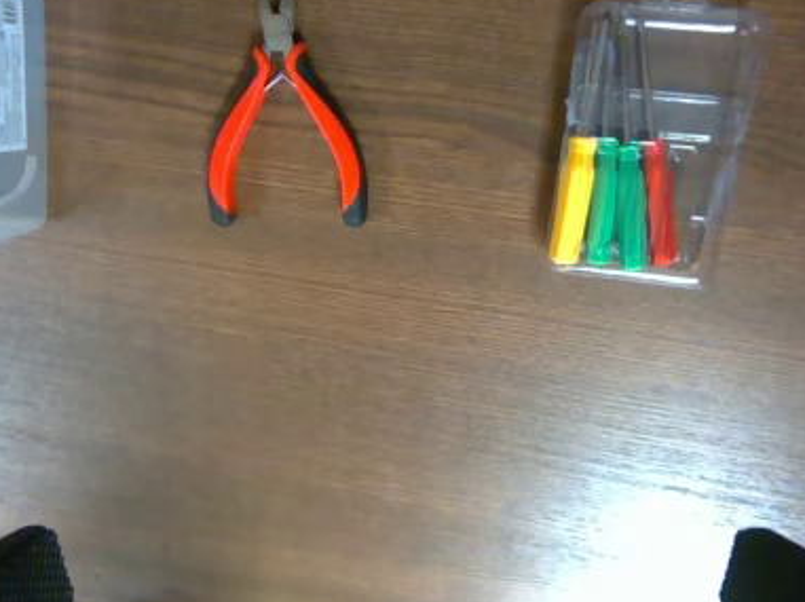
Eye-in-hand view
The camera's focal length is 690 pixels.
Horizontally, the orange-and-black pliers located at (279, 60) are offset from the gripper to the left.
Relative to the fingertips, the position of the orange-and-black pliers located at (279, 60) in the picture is higher.
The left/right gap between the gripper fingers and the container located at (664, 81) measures 11.3 centimeters to the right.
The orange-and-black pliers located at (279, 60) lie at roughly 30.5 centimeters from the camera.
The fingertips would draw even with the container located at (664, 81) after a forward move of 23.1 centimeters.
